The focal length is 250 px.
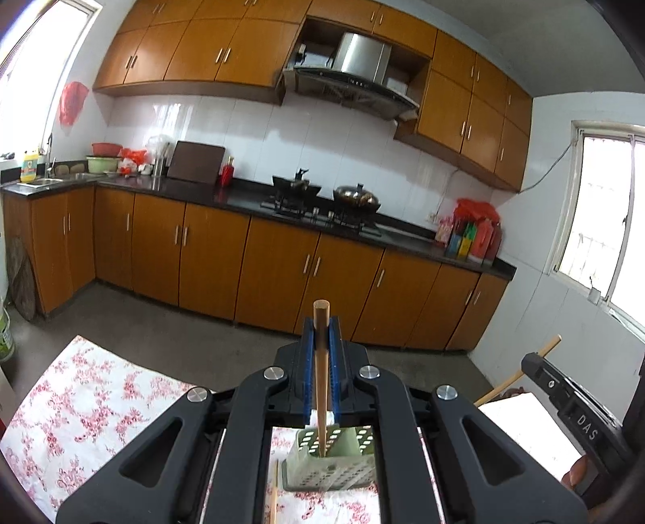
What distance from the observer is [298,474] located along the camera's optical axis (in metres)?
0.20

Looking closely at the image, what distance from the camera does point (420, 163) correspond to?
1.78 meters

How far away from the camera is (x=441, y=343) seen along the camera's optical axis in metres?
1.69

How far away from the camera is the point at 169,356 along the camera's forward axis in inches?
41.81

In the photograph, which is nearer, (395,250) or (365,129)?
(395,250)

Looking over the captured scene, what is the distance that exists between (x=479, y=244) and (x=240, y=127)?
6.622 feet

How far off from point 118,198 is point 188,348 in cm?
100.2

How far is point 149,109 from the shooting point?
1405mm

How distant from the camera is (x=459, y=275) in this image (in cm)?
148.9

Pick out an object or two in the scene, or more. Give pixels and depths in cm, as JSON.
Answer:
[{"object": "pale green perforated utensil holder", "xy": [331, 464], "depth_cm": 18.3}, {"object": "wooden chopstick", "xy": [321, 375], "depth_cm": 11.6}]

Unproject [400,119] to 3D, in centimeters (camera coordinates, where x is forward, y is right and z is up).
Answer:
(153.7, 57.5, 104.3)

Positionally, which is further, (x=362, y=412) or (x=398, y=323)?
(x=398, y=323)

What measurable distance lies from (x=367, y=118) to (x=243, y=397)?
196.8 centimetres

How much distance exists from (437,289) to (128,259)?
202.0 centimetres

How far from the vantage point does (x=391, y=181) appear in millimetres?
1811

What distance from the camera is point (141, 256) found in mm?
1243

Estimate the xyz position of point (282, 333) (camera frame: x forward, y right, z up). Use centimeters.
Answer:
(157.2, -25.5, -47.2)

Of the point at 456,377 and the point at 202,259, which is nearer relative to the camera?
the point at 202,259
